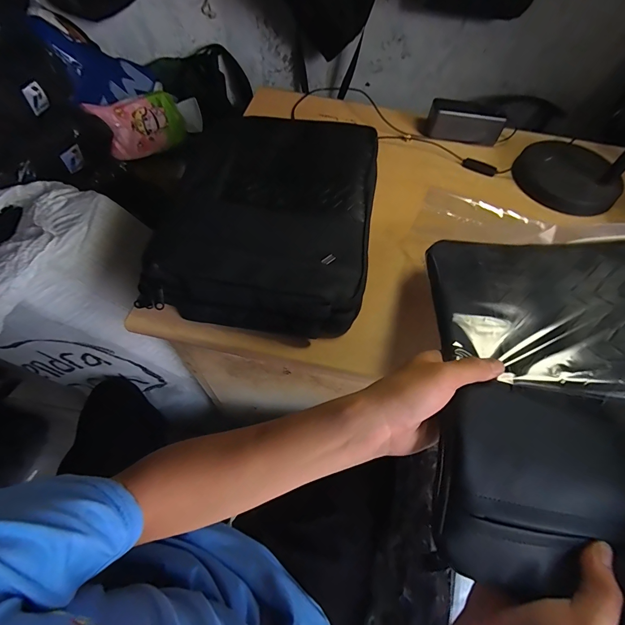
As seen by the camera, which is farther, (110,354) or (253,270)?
(110,354)

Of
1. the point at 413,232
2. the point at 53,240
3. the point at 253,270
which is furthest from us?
the point at 53,240

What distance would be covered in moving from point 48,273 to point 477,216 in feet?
2.30

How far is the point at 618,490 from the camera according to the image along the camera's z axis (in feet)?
0.82

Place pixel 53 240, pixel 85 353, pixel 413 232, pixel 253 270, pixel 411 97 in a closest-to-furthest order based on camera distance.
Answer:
pixel 253 270, pixel 413 232, pixel 53 240, pixel 85 353, pixel 411 97

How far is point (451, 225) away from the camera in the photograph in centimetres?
51.4

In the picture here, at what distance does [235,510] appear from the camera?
29.0 cm

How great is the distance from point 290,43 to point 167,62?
40.7 centimetres

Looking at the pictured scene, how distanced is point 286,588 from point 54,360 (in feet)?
1.97

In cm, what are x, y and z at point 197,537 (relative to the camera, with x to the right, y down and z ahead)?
(-13.7, 26.8, 40.1)

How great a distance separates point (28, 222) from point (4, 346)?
24.1 centimetres

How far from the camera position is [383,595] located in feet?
1.77

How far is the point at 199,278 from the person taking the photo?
385 millimetres

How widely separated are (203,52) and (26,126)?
57.2cm

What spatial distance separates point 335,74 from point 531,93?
24.81 inches

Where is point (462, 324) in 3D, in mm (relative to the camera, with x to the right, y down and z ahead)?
(143, 12, 323)

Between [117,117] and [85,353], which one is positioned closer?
[85,353]

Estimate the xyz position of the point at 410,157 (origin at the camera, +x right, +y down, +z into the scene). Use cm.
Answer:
(17.1, -27.3, 59.3)

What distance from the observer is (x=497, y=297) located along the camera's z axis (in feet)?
1.15

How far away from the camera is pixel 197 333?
41.2cm

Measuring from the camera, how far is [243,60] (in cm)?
110.9

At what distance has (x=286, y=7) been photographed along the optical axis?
93.6 centimetres

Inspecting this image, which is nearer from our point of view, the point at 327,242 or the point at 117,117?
the point at 327,242
